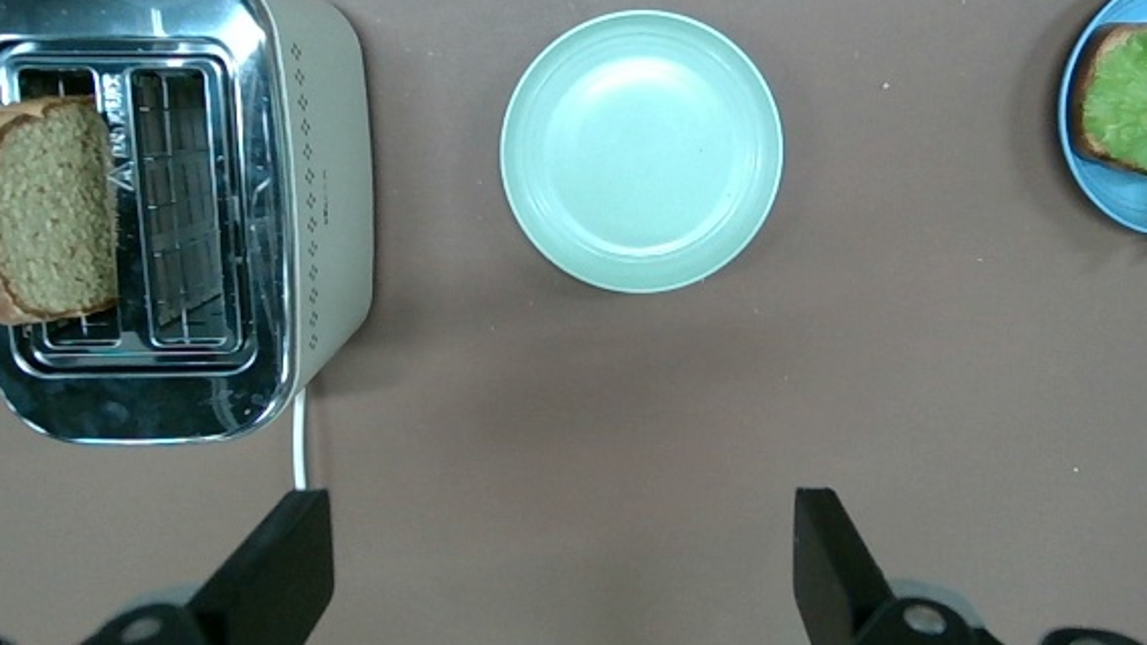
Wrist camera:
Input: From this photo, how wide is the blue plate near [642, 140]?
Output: Approximately 7.9 inches.
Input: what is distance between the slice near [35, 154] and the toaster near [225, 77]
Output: Approximately 3.5 inches.
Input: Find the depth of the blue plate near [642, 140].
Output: Approximately 22.4 inches.
